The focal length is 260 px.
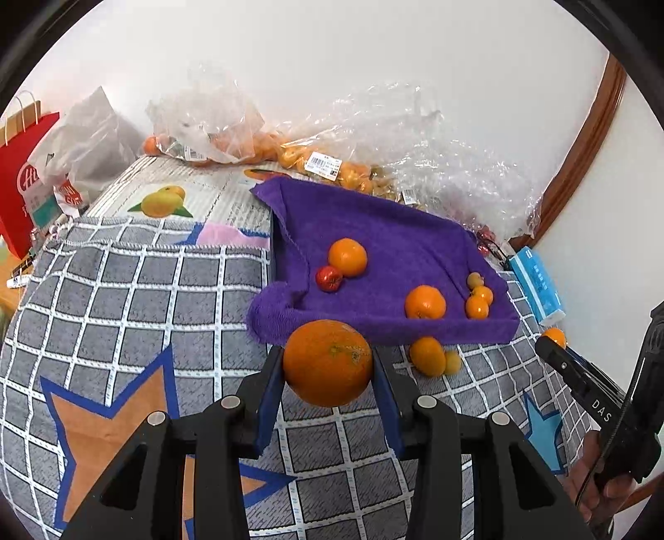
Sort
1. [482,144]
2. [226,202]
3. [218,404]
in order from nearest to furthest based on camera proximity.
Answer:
[218,404] → [226,202] → [482,144]

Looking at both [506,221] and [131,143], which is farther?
[506,221]

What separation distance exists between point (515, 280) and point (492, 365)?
0.256 meters

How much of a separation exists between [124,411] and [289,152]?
0.418 metres

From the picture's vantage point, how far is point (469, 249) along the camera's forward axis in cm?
37.5

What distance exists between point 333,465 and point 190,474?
3.81 inches

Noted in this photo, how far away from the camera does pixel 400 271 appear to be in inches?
11.99

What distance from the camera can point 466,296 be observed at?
12.56 inches

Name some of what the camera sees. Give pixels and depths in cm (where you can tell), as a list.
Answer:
- small red fruit (329, 278): 23.2 cm
- small green-yellow fruit (452, 362): 22.3 cm
- red paper bag (25, 178)
- purple towel (386, 249): 32.5 cm

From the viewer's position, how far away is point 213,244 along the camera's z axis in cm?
23.6

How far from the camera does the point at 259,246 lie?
0.841ft

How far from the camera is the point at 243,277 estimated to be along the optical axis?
0.223 m

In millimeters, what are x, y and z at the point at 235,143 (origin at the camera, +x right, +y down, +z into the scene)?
(-129, -202, 297)

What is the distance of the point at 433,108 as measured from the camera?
38.2 centimetres

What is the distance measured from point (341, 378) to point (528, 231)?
639 mm

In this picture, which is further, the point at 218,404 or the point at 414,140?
the point at 414,140

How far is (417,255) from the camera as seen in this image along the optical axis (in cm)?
34.3

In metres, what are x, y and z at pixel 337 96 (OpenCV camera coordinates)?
(0.015, -0.329, 0.344)
